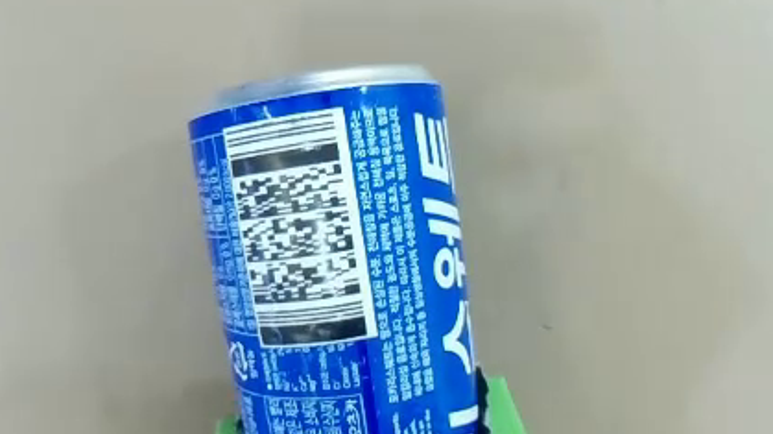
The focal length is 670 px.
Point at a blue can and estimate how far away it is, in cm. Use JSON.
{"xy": [323, 168], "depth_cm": 11.3}
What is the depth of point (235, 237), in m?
0.12
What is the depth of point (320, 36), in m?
0.17
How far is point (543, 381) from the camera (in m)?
0.18
